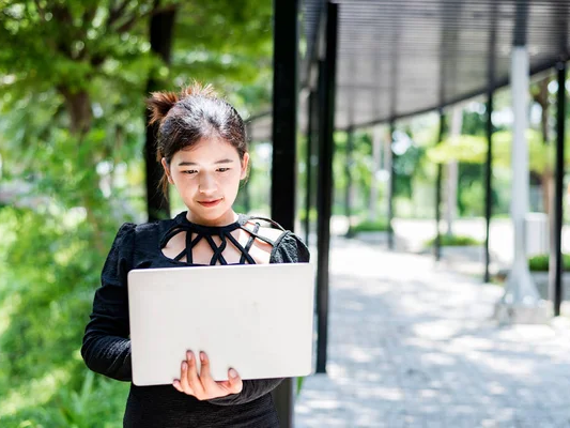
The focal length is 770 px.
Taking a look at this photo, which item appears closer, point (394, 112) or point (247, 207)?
point (394, 112)

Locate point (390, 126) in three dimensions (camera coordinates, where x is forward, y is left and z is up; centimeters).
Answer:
(1876, -257, 212)

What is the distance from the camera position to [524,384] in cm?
617

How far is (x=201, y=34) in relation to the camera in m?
9.86

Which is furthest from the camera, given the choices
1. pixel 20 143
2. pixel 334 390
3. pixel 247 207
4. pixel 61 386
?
pixel 247 207

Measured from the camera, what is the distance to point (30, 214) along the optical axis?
19.4 ft

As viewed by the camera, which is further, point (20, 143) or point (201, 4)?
point (20, 143)

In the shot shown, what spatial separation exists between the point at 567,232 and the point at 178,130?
25.9 m

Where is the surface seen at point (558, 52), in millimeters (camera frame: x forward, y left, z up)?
(8775, -3125, 1838)

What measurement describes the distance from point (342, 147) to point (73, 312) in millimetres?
32566

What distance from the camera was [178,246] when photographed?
5.91 feet

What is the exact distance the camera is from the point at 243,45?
361 inches

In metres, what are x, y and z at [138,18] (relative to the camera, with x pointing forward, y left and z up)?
(8.91, 1.68, 2.24)

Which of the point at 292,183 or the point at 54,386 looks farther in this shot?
the point at 54,386

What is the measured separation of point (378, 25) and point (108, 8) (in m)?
3.43

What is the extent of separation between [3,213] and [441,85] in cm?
776

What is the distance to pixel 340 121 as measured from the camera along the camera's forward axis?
20.1m

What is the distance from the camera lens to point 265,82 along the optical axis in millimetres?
18902

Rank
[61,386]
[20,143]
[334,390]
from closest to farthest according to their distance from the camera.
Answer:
[61,386] < [334,390] < [20,143]

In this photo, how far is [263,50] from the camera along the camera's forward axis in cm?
946

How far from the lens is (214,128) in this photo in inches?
68.8

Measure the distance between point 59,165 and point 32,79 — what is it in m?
2.67

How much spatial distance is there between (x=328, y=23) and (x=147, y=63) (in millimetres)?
2001
